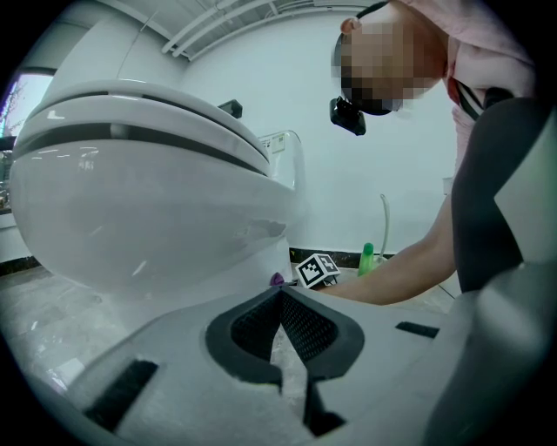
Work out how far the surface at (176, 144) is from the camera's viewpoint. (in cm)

about 8.0 centimeters

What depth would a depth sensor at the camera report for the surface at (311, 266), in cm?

about 30.1 centimeters

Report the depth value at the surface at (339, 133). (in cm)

about 61.3 centimeters

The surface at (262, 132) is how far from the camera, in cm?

about 75.8 centimeters

